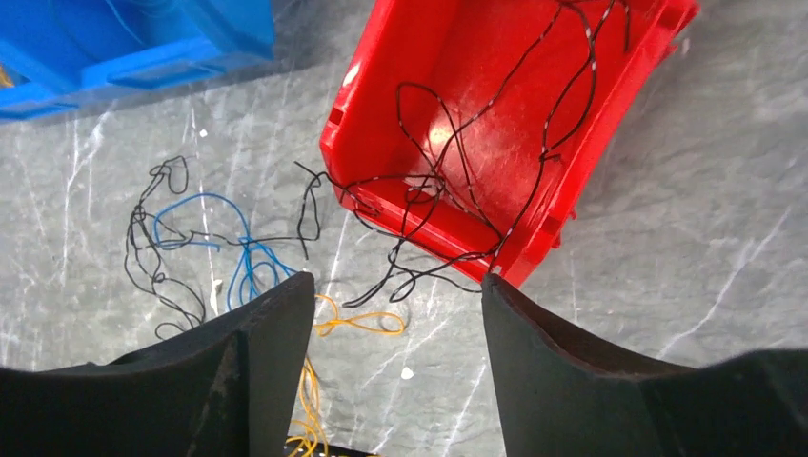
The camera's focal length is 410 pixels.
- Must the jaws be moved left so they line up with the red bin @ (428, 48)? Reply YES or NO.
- NO
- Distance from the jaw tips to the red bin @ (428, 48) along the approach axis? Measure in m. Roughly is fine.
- In the pointing direction, the distance still to close between the jaws and the red bin @ (428, 48) is 0.15 metres.
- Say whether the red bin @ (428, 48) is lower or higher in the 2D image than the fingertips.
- The red bin @ (428, 48) is higher in the 2D image.
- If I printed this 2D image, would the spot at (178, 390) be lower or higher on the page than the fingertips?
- In the 2D image, the spot at (178, 390) appears lower than the fingertips.
